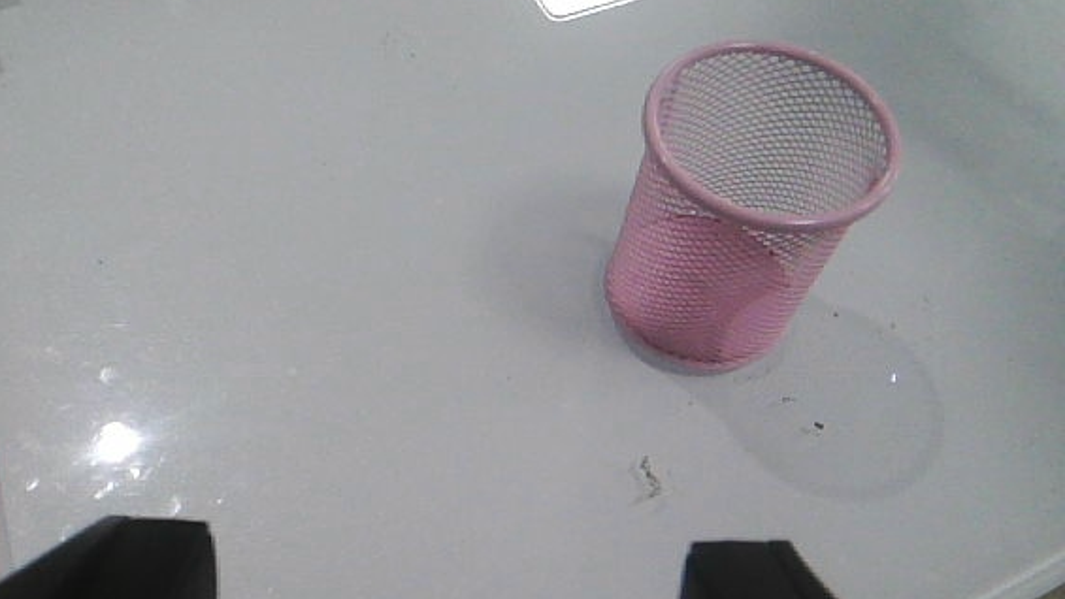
Would the pink holder at pixel (773,147) turn out too wide for fingers spreading to 2in? Yes or no? Answer: Yes.
Which way does the pink holder at pixel (773,147) need to move, left or right, to be horizontally centred in the photo? Answer: Left.
